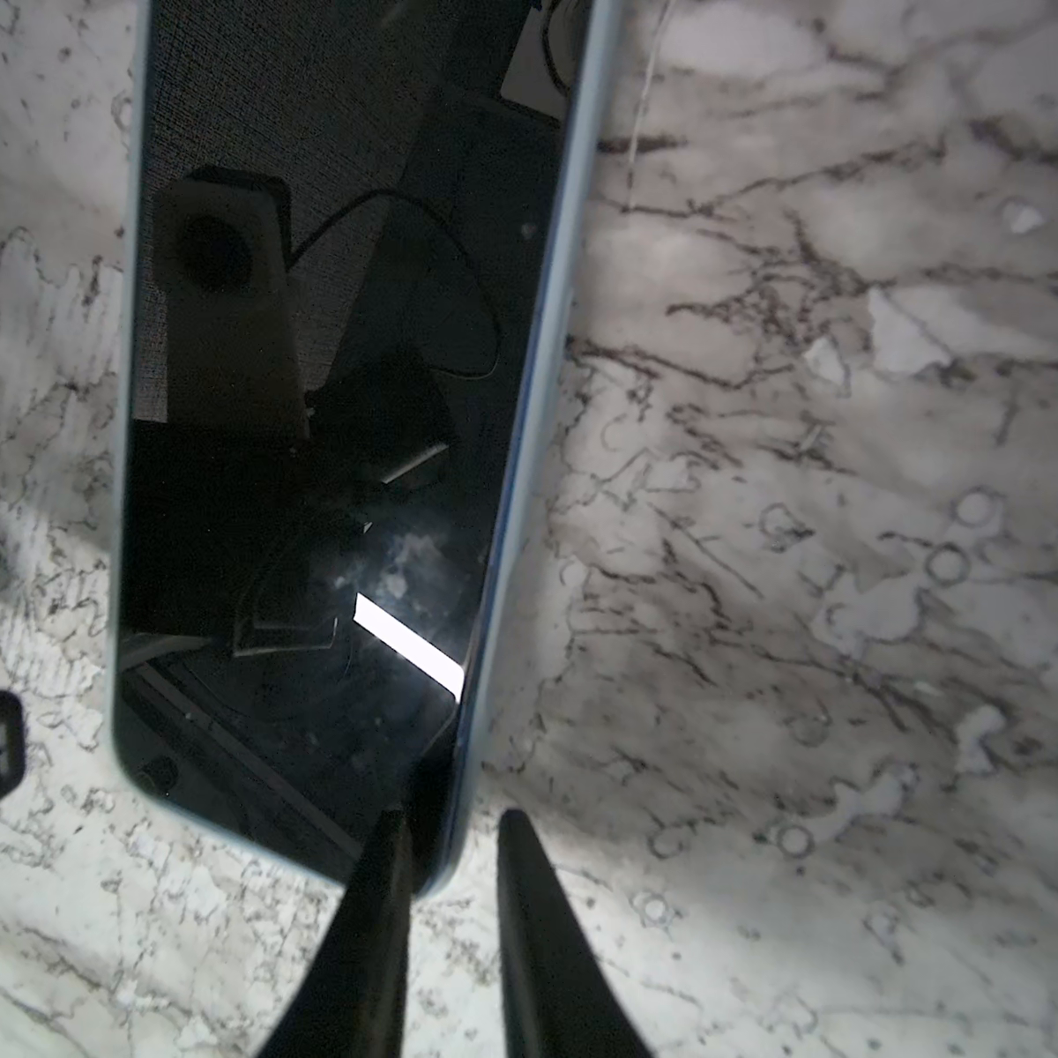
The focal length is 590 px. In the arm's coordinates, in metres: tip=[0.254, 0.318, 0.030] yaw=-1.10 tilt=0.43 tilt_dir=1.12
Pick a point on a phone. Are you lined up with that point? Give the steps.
Phone: at (365, 148)
Where the gripper would land: (469, 796)
Error right in the image ≈ -0.015 m
Error up in the image ≈ 0.102 m
Image right, in the arm's axes = (cos(yaw), sin(yaw)) = (cos(-1.10), sin(-1.10)) = (0.454, -0.891)
Image up, in the arm's axes = (-sin(yaw), cos(yaw)) = (0.891, 0.454)
Move = error right × image right + error up × image up = -0.015 × (0.454, -0.891) + 0.102 × (0.891, 0.454) = (0.084, 0.060) m
Target = tip + move = (0.254, 0.318) + (0.084, 0.060) = (0.338, 0.378) m
Distance to move = √(0.084² + 0.060²) = 0.103 m
Lined up (within 0.02 m)? 0.103 ≥ 0.02, so no
